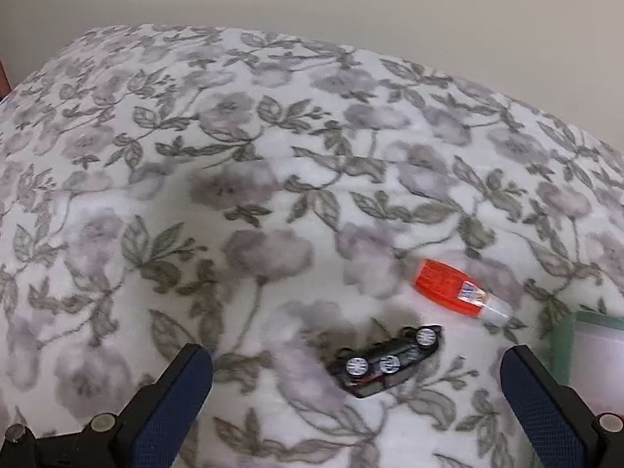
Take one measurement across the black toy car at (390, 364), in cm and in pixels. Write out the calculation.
True span ≈ 2.7 cm
Edges: (382, 341), (397, 385)
Apparent span = √((397 − 382)² + (385 − 341)²) = 46 px
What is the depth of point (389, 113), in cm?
35.3
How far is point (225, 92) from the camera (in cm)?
35.4
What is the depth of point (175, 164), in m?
0.29
